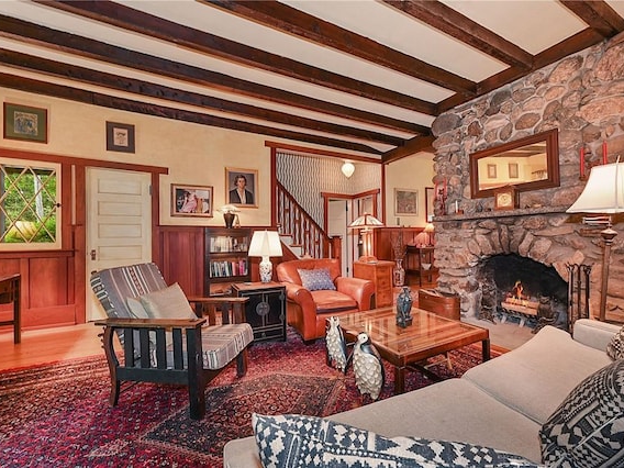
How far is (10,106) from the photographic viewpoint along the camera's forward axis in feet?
11.9

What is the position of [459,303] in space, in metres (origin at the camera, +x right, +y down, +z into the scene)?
(1.78, 0.84, 3.56)

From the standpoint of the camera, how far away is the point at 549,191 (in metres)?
2.90

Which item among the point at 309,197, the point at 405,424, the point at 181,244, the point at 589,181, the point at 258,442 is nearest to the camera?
the point at 258,442

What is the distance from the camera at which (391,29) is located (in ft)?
8.35

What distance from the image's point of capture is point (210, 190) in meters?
4.61

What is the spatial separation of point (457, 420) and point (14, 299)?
4184mm

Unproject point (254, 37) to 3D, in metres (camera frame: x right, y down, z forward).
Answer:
(-0.51, -1.74, 2.67)

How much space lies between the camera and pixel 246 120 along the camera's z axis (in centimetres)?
463

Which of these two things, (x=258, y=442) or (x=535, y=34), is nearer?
(x=258, y=442)

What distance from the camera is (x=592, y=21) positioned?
2.23 metres

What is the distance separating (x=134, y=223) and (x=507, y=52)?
15.6 feet

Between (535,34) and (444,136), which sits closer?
(535,34)

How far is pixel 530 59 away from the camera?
114 inches

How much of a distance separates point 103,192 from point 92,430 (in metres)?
3.23

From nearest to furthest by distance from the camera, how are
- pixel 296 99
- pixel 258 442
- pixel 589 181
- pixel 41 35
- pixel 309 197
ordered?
pixel 258 442
pixel 589 181
pixel 41 35
pixel 296 99
pixel 309 197

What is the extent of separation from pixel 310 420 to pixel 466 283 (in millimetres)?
3761

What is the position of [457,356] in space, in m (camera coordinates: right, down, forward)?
(1.29, 1.08, 2.62)

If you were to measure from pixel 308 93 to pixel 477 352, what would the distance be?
133 inches

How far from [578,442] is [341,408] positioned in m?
1.39

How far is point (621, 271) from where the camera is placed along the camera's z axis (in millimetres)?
2338

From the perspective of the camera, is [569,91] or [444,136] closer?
[569,91]

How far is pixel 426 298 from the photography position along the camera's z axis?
377 cm
